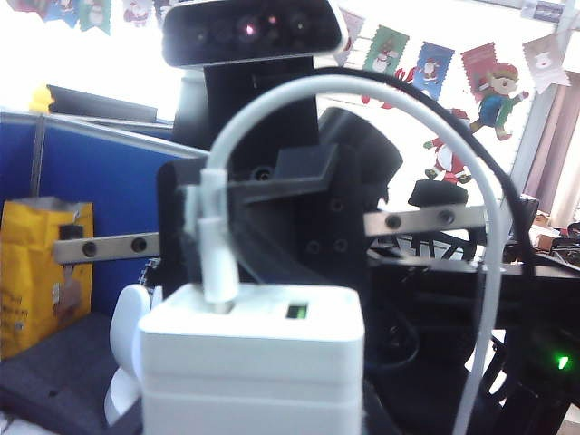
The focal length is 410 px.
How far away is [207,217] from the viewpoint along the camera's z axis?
0.094 metres

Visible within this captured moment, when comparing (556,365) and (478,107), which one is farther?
(478,107)

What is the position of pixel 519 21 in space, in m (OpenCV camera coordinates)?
(0.834, -0.742, 1.551)

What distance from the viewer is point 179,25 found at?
0.552 feet

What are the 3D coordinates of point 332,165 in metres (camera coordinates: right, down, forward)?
(0.013, -0.020, 0.157)

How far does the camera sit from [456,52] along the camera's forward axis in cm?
159.7

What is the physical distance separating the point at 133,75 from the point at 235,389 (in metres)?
1.964

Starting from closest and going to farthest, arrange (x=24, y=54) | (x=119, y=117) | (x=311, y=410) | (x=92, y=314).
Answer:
1. (x=311, y=410)
2. (x=92, y=314)
3. (x=119, y=117)
4. (x=24, y=54)

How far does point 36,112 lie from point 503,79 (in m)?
1.566

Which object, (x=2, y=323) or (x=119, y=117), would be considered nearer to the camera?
(x=2, y=323)

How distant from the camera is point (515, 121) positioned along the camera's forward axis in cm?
163.6

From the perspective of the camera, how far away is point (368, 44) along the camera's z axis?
1.621 meters

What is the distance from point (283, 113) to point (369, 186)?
0.074 meters

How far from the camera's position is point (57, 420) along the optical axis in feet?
1.858

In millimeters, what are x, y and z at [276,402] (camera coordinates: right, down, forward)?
(-4, 32, 72)

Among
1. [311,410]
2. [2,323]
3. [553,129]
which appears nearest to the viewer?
[311,410]

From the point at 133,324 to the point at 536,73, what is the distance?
166.3cm

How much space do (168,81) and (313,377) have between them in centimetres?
189.9

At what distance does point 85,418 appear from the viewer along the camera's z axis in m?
0.578

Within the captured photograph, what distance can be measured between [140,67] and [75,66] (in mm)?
289

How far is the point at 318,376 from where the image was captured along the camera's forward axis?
0.232 ft

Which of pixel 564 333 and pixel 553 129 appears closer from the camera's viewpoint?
pixel 564 333

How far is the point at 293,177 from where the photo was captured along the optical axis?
0.522 ft
